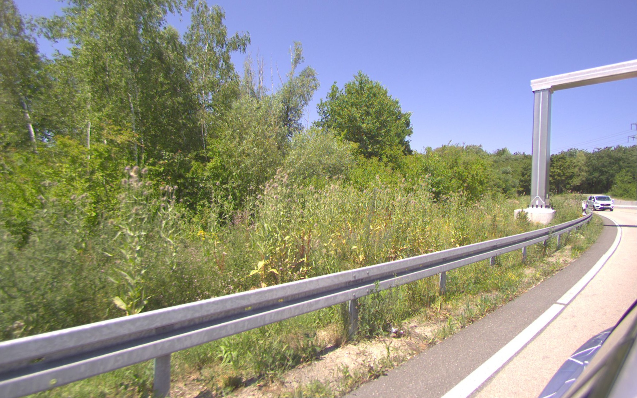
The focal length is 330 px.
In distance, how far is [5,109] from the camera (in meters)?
9.77

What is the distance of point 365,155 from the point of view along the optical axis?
20418 mm

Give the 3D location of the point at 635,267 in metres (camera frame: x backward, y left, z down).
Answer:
(-7.15, -6.97, 1.52)

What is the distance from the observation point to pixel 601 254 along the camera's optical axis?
28.8 ft

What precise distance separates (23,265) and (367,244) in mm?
5711

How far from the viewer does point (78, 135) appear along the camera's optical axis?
37.3 ft

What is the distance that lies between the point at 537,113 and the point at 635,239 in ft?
28.9

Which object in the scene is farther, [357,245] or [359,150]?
[359,150]

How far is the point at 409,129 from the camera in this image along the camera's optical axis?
33.1 metres

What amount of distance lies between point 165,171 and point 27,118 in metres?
4.30

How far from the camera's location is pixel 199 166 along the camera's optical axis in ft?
34.8

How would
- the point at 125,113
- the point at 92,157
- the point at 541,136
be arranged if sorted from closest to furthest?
the point at 92,157 < the point at 125,113 < the point at 541,136

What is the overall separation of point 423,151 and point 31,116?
71.0 ft

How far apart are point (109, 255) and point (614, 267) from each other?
10240mm

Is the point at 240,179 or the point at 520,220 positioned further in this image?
the point at 520,220

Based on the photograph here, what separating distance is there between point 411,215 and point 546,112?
49.2ft

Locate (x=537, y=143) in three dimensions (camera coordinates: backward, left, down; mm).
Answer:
(-18274, -12400, -2784)

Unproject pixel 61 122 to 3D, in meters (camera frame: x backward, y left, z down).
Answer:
(-11.41, 8.76, -2.44)

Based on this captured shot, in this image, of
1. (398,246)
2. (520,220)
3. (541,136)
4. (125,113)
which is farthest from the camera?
(541,136)

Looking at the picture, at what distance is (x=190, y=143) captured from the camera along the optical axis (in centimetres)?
1297

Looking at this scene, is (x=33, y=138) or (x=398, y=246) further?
(x=33, y=138)

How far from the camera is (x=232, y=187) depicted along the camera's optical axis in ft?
36.3

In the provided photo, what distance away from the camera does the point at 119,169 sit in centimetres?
880
